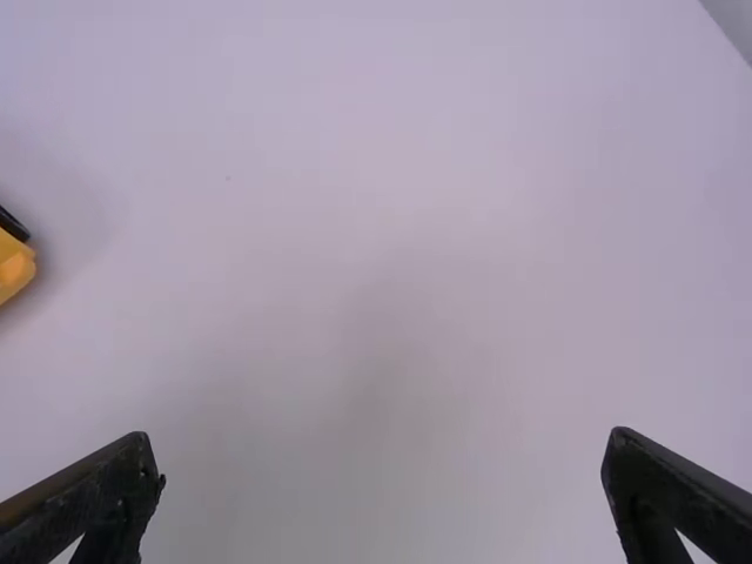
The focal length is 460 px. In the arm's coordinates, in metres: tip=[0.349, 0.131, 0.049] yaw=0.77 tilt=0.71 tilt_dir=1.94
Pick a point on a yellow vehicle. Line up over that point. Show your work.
Yellow vehicle: at (14, 268)
Where the gripper would land: (308, 419)
Gap right in the image ≈ -0.094 m
Gap up in the image ≈ 0.049 m
Image right, in the arm's axes = (cos(yaw), sin(yaw)) = (cos(0.77), sin(0.77)) = (0.718, 0.696)
Image up, in the arm's axes = (-sin(yaw), cos(yaw)) = (-0.696, 0.718)
Move = gap right · image right + gap up · image up = -0.094 · (0.718, 0.696) + 0.049 · (-0.696, 0.718) = (-0.102, -0.030) m
Target = tip + move = (0.349, 0.131) + (-0.102, -0.030) = (0.247, 0.101) m
Length of the move = √((-0.102)² + (-0.030)²) = 0.106 m
Lined up to begin with (within 0.02 m)? 0.106 ≥ 0.02, so no
